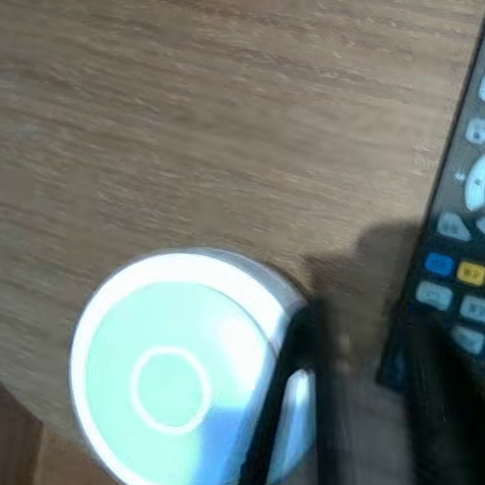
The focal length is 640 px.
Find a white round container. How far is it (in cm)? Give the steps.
Pixel: (188, 316)
Edges: (126, 484), (214, 250)
Size in pixels = sqrt((214 - 126)^2 + (484 - 250)^2) = 250 px
Physical size: about 8.0 cm
Distance from the camera = focal length * physical size / size in pixels = 640 * 8.0 / 250 = 20.5 cm
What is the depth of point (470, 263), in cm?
20.1
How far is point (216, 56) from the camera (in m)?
0.230
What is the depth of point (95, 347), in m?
0.199
